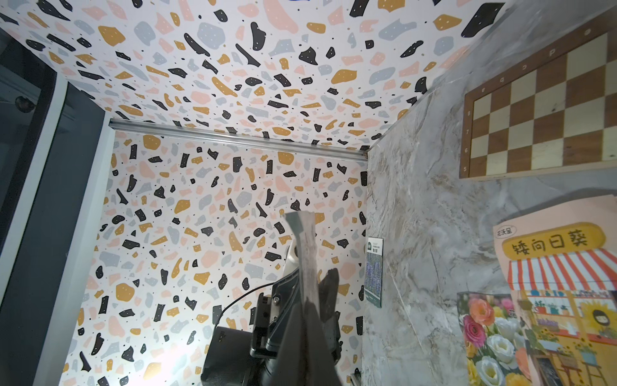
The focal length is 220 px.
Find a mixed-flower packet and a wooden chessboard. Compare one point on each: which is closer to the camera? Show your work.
Mixed-flower packet: at (496, 350), depth ≈ 26.8 cm
Wooden chessboard: at (540, 117), depth ≈ 22.0 cm
Depths: 22.0 < 26.8
Closer: wooden chessboard
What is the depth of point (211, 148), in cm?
82.5
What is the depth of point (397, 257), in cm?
51.7
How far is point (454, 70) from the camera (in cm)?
39.6
